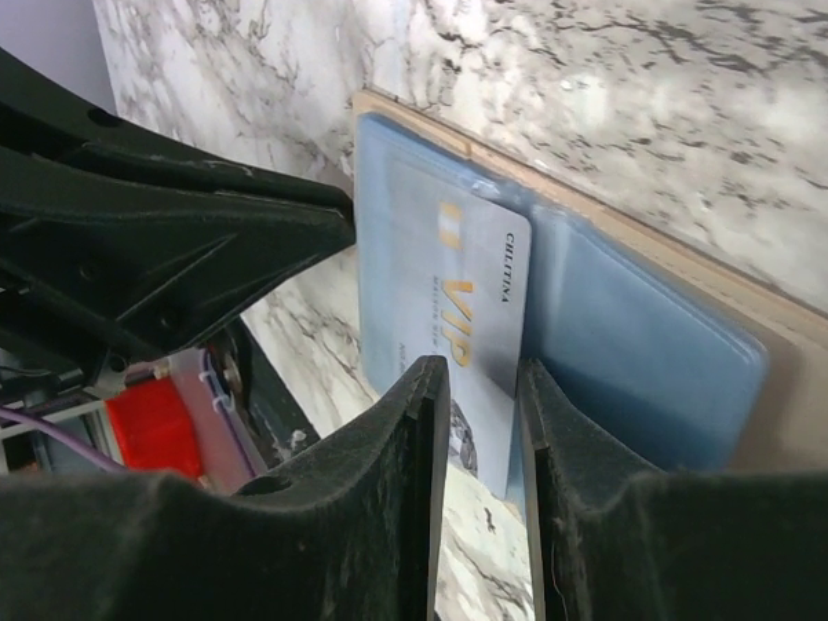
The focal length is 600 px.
(1) How far should you strafe to line up with the VIP card at pixel (460, 298)?
Solution: 0.2 inches to the left, roughly.
(2) How deep is the VIP card at pixel (460, 298) relative to the fingertips, in the gripper's pointing direction?
Solution: 0.7 inches forward.
